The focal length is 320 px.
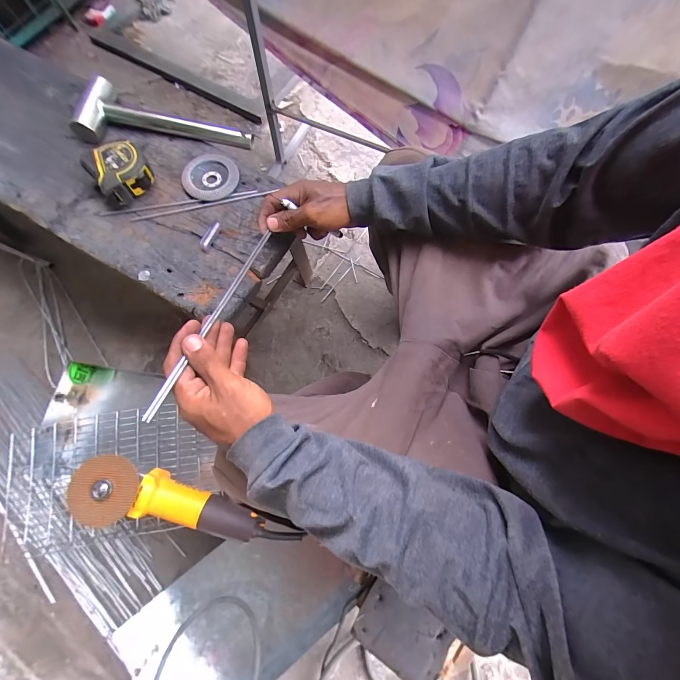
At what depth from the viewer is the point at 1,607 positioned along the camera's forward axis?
2.017 ft

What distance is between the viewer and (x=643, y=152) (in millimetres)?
254

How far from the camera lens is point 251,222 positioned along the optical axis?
47.4cm

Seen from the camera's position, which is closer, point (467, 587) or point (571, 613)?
point (571, 613)

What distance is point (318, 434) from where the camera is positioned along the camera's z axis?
316 mm

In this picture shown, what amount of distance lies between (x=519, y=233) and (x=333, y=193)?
0.219m

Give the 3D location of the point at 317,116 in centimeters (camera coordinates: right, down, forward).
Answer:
(-7.3, -72.5, 104.1)

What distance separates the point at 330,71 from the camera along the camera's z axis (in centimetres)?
84.0

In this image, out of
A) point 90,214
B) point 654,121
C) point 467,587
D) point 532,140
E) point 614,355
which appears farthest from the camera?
point 90,214

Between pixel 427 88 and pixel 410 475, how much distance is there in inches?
33.05

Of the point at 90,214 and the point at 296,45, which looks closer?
the point at 90,214

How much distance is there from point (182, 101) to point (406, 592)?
1.317m

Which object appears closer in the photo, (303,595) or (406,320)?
(406,320)

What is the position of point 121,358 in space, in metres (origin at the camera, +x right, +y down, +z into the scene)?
(-0.551, 0.048, 0.810)

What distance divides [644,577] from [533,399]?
0.183 metres

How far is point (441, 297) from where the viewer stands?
39.7cm

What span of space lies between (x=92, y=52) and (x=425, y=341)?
1401 mm

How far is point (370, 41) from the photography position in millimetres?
736

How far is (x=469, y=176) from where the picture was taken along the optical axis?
341 millimetres

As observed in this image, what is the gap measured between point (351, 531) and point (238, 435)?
11.9cm

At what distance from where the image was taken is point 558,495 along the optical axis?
23.9 centimetres

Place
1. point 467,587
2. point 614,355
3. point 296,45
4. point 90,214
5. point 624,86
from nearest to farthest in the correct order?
point 614,355 < point 467,587 < point 90,214 < point 624,86 < point 296,45

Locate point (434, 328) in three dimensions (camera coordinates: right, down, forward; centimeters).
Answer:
(11.1, -1.4, 38.0)
